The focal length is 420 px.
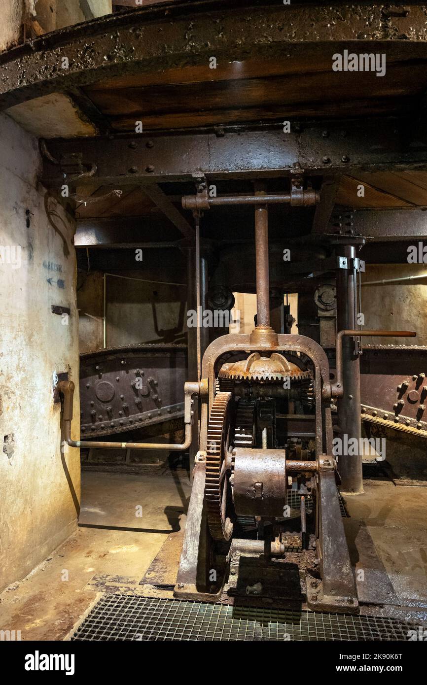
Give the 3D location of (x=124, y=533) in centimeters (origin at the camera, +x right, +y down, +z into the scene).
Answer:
(-73, 158, 348)

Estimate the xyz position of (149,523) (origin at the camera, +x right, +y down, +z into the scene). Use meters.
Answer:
(-0.56, 1.58, 3.68)

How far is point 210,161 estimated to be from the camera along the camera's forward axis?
2947 millimetres

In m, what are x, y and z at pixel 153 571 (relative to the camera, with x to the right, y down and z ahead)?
(-0.40, 1.53, 2.81)

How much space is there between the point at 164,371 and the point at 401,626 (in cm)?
346

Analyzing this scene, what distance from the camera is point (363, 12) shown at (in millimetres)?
2000

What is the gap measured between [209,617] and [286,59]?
3040mm

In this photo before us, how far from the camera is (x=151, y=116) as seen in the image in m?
2.80

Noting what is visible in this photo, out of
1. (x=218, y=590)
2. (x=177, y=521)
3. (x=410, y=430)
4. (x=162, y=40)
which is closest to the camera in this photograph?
(x=162, y=40)

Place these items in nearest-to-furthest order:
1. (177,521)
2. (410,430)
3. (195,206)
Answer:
(195,206) → (177,521) → (410,430)

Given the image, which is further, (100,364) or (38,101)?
(100,364)

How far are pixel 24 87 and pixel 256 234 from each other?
5.38ft

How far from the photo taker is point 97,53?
2.20 metres

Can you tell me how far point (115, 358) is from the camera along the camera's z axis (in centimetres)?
518

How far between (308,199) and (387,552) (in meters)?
2.63

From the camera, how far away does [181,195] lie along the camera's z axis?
3.95 metres

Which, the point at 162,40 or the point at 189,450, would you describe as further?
the point at 189,450

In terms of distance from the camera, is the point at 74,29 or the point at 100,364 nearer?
the point at 74,29

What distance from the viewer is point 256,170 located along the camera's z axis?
2895 millimetres

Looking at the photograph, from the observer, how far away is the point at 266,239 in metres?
3.01

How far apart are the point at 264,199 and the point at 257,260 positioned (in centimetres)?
44

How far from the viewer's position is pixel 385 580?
2711 mm

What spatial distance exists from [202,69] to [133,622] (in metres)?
3.05
